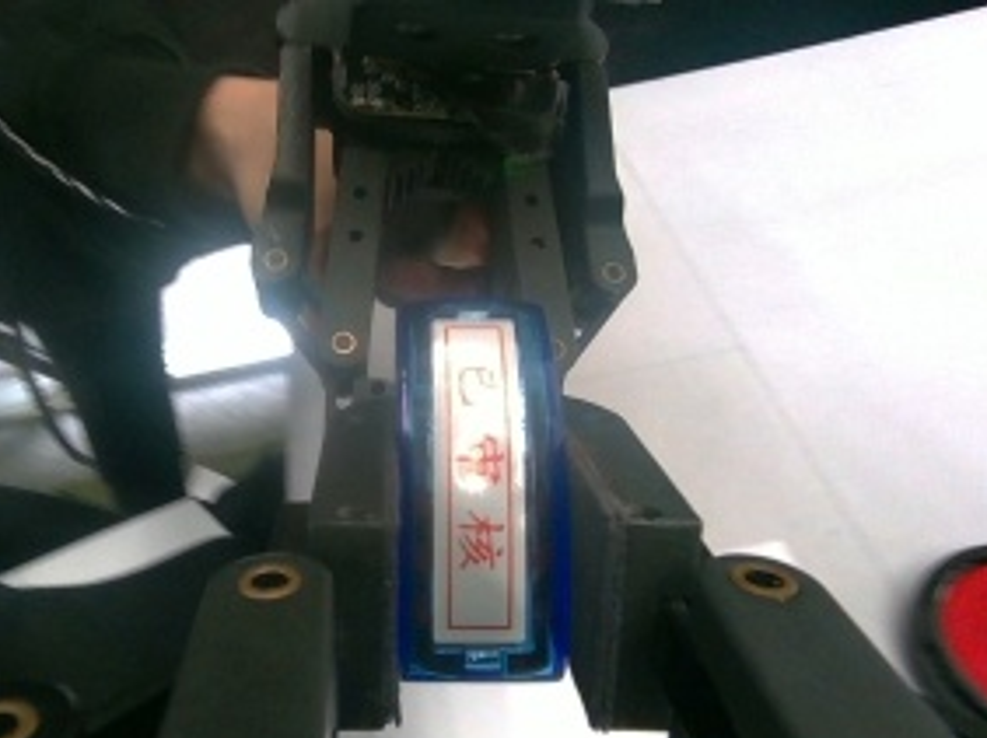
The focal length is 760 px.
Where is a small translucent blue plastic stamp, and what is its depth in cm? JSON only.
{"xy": [481, 533], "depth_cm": 8.6}
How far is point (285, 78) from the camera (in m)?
0.17
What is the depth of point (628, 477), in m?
0.08
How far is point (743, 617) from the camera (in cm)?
6.6
